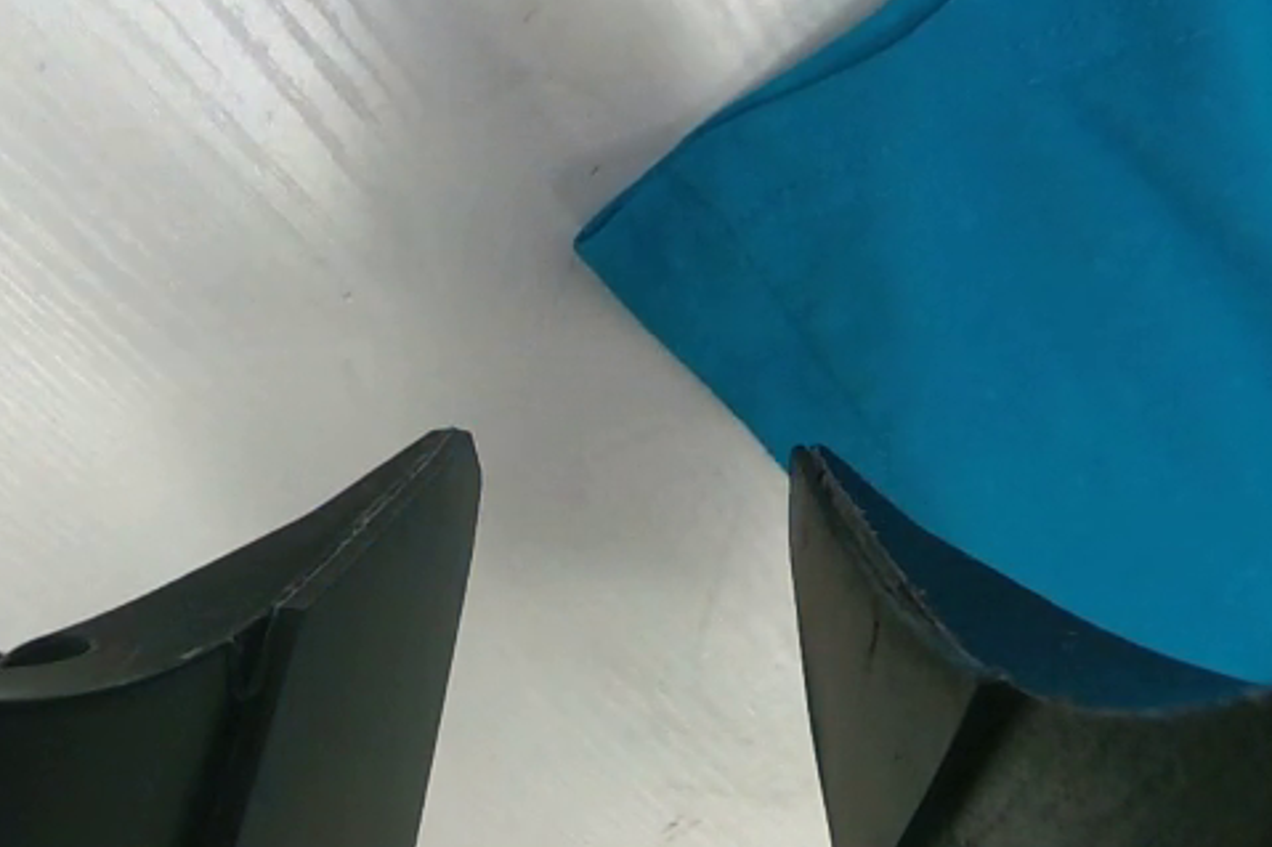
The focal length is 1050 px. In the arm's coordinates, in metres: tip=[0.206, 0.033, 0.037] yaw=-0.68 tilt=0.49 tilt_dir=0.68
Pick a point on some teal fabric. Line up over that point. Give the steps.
Teal fabric: pixel (1121, 248)
Spot straight below the gripper: (617, 381)
Gap right in the picture ≈ 0.085 m
Gap up in the picture ≈ 0.021 m
Picture right, in the arm's axes = (cos(yaw), sin(yaw)) = (cos(-0.68), sin(-0.68)) = (0.778, -0.629)
Picture up, in the arm's axes = (-sin(yaw), cos(yaw)) = (0.629, 0.778)
Move = gap right · picture right + gap up · picture up = 0.085 · (0.778, -0.629) + 0.021 · (0.629, 0.778) = (0.079, -0.037) m
Target = tip + move = (0.206, 0.033) + (0.079, -0.037) = (0.285, -0.004) m
Length of the move = √(0.079² + (-0.037)²) = 0.087 m
Lined up before the move (within 0.02 m)? 0.087 ≥ 0.02, so no
